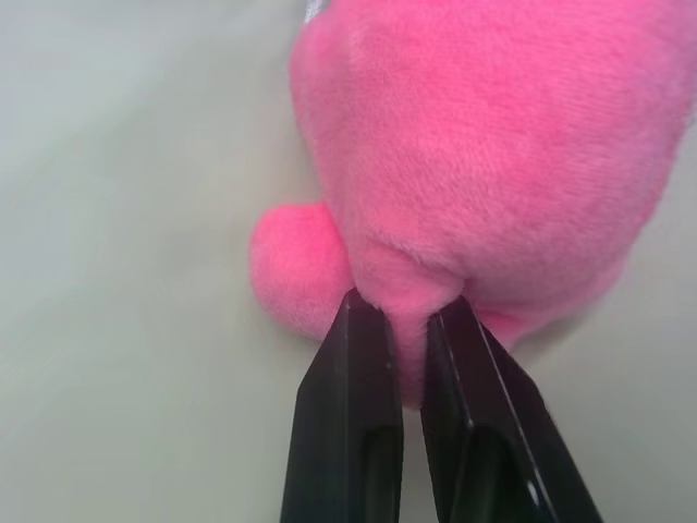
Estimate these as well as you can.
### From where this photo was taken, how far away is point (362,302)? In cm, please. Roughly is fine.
7

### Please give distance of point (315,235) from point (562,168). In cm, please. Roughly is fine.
5

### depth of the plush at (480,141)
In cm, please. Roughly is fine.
6

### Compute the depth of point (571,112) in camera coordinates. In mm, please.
60

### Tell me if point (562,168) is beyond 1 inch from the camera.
Yes.

